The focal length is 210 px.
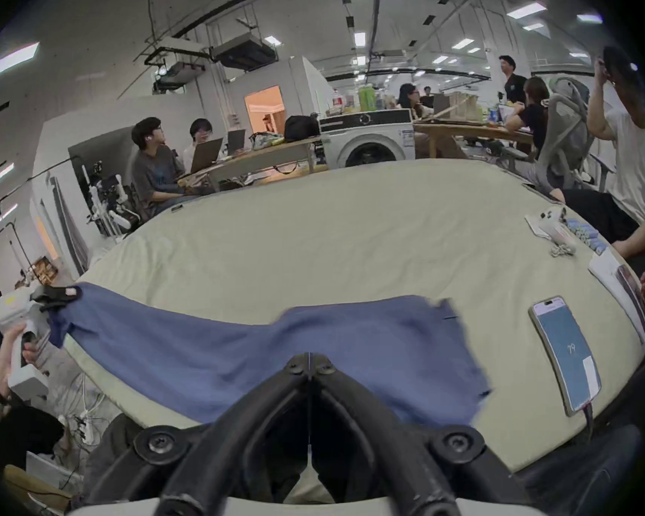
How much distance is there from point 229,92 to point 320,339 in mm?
7258

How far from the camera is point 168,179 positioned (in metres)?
1.386

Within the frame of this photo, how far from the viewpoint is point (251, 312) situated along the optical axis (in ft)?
0.939

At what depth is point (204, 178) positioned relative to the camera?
1.443 meters

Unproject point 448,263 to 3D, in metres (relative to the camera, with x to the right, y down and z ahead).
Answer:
(0.194, 0.008, 0.294)

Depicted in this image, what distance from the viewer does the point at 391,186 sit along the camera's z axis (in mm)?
652

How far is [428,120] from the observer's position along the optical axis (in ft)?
3.616

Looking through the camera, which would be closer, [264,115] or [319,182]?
[319,182]

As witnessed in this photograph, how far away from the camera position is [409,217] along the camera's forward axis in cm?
44.1

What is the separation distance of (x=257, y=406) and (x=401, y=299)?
21.7 cm

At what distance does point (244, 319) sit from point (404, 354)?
0.208 m

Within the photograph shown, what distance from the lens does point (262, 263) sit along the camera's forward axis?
0.390 m

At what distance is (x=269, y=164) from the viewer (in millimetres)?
1328

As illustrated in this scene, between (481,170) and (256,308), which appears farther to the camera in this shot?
(481,170)

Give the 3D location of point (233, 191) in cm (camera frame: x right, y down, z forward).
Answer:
(-50.0, -38.3, 111.7)

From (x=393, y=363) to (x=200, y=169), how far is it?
5.175 feet

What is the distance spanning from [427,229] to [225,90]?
7.104m

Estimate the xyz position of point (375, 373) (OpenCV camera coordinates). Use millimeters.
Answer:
(48, 100, 166)

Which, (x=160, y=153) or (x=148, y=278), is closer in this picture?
(x=148, y=278)

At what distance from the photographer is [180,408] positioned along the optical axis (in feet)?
0.532

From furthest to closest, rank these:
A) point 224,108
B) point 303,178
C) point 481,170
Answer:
point 224,108 → point 303,178 → point 481,170

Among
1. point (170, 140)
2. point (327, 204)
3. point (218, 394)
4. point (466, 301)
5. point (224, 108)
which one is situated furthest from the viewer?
point (224, 108)

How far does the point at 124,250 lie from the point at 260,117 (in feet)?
20.851
